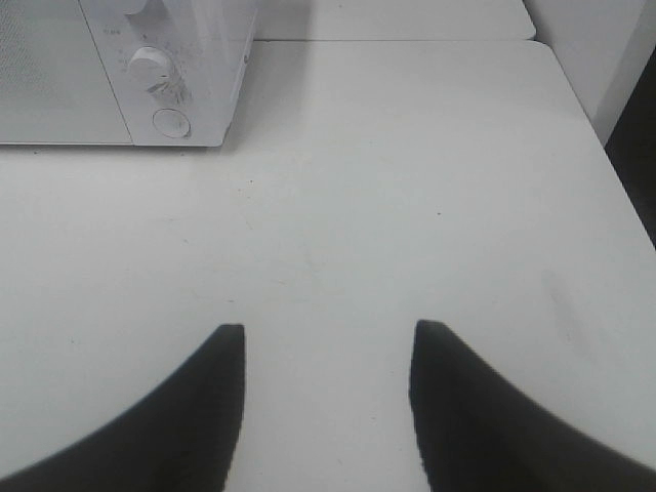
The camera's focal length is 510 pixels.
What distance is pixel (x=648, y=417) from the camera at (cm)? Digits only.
36.0
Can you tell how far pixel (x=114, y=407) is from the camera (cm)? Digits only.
36.9
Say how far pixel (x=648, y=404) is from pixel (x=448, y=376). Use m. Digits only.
0.355
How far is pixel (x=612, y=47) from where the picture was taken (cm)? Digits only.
53.8
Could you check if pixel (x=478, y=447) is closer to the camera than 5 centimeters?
no
